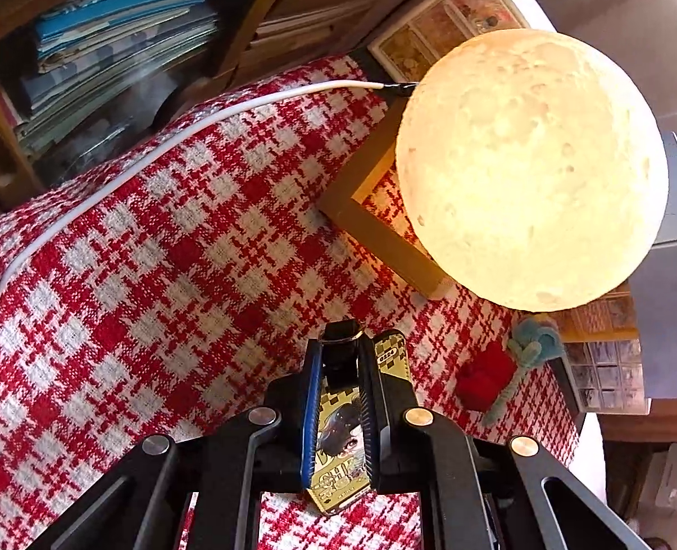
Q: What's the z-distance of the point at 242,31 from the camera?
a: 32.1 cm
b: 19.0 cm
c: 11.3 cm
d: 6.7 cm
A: a
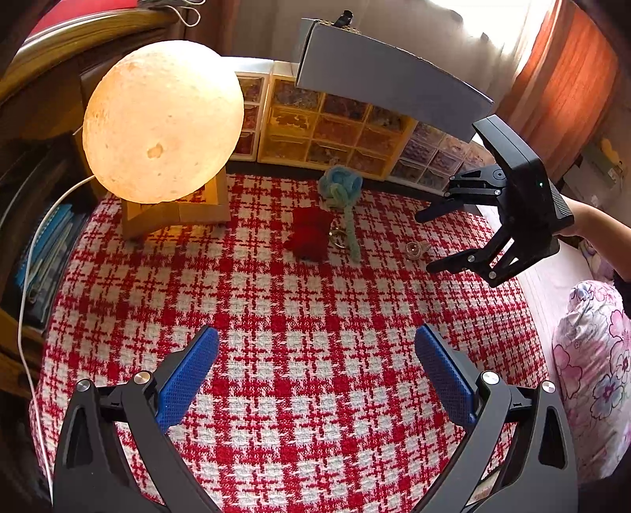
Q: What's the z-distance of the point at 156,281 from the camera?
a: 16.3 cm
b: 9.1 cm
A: a
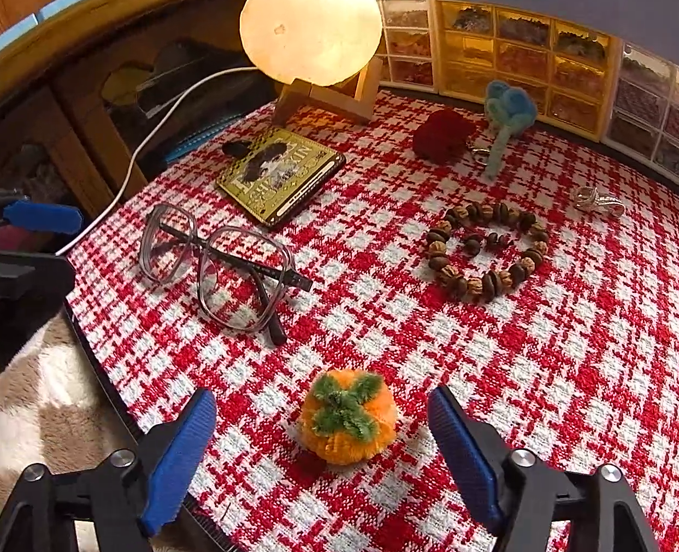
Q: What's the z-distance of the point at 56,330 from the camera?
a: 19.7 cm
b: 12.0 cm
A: a
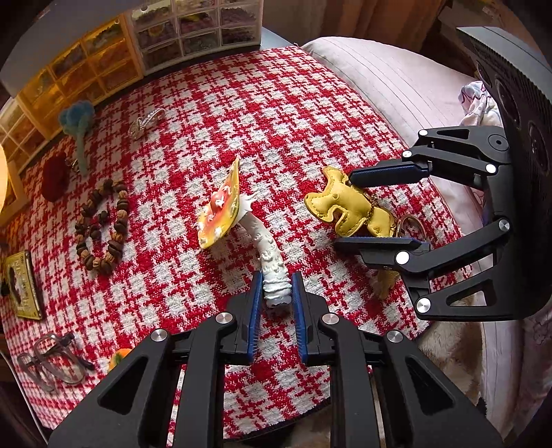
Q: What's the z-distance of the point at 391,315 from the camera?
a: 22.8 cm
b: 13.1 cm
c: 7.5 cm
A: b
